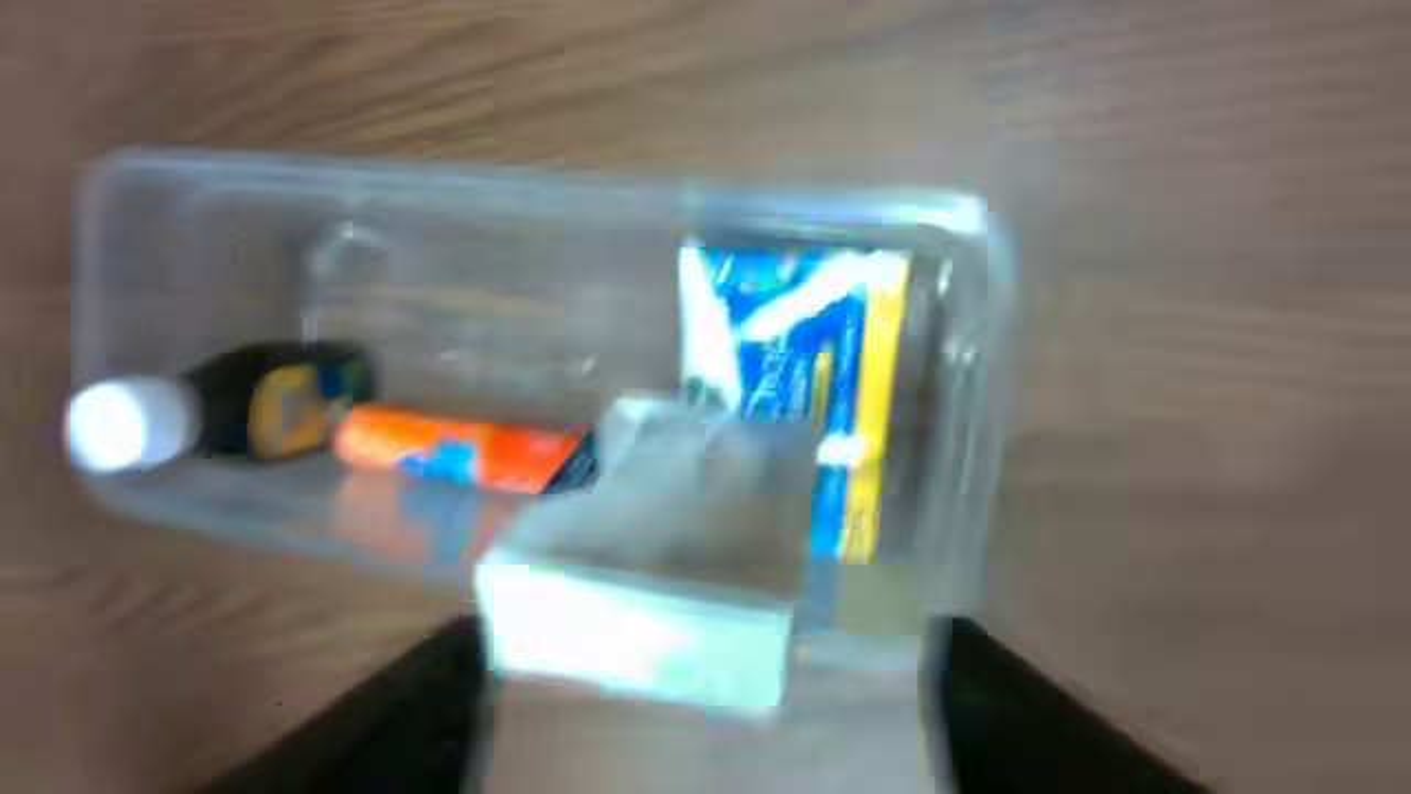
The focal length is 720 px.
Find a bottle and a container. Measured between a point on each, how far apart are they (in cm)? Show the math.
Bottle: pixel (252, 409), depth ≈ 28.0 cm
Container: pixel (488, 272), depth ≈ 33.1 cm
Gap across the image ≈ 10.0 cm
Depth gap = 33.1 - 28.0 = 5.1 cm
Straight-line distance = sqrt(gap across the image^2 + depth gap^2) = sqrt(10.0^2 + 5.1^2) = 11.2 cm
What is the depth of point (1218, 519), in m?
0.270
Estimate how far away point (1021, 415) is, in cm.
28.3
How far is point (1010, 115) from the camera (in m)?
0.274
